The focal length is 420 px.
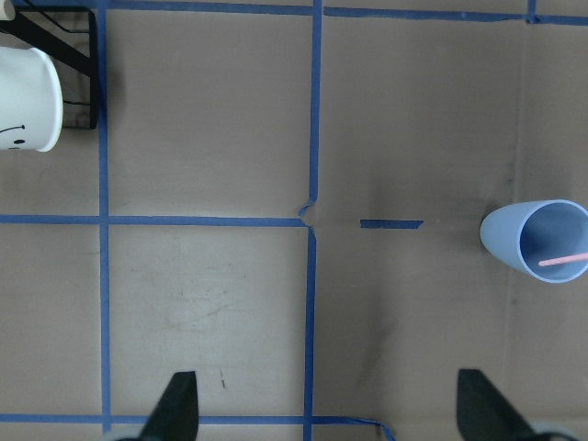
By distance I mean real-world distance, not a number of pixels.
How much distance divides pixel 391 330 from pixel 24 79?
0.45 metres

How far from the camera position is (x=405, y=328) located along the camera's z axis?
50.8 cm

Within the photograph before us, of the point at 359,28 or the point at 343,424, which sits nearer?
the point at 359,28

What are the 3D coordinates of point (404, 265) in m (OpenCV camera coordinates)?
(0.126, 0.053, 0.502)

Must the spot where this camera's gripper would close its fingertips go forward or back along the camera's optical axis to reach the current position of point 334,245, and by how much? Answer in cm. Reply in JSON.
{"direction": "forward", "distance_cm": 33.8}

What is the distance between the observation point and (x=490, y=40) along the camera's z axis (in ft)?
1.59

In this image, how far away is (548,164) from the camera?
1.636 ft

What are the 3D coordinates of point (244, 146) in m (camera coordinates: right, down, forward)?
(-0.061, -0.084, 0.486)

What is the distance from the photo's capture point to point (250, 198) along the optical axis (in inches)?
19.33

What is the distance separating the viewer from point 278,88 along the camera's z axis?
482 mm

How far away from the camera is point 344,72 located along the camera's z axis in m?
0.48

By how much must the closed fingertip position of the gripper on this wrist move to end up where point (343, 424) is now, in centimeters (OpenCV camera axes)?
(4.3, 18.9, 35.4)

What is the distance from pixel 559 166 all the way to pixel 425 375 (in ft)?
0.96

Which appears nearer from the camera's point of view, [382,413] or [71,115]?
[71,115]

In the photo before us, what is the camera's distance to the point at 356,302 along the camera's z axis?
1.653 feet

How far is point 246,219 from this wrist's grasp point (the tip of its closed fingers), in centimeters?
34.4

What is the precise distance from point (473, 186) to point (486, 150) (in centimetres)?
4.5

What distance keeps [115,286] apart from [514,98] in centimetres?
51.2

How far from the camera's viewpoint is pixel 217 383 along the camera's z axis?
1.661 ft

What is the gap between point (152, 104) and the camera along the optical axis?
1.572ft

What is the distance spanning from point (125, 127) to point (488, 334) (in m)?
0.49

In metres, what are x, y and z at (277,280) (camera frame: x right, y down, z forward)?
(-0.025, 0.071, 0.499)

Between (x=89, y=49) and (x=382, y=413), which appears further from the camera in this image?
(x=382, y=413)

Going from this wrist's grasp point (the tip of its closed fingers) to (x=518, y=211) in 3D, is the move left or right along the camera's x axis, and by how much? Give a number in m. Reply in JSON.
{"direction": "right", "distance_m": 0.209}

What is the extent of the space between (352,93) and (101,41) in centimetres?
28.6
